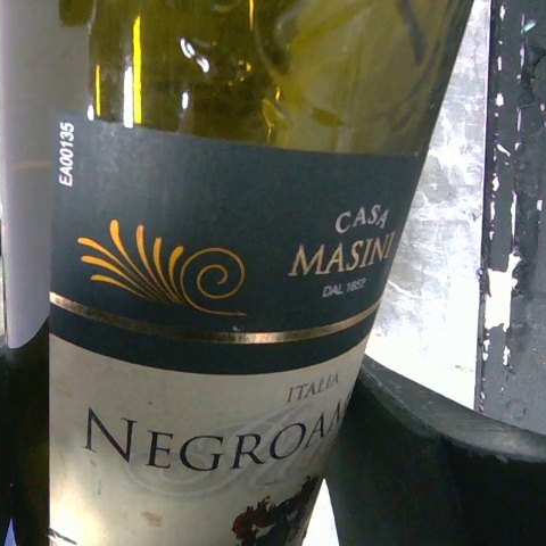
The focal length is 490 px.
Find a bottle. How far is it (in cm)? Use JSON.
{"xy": [216, 165], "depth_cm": 6.1}
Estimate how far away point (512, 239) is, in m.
0.23
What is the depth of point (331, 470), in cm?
12.5
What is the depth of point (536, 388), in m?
0.24
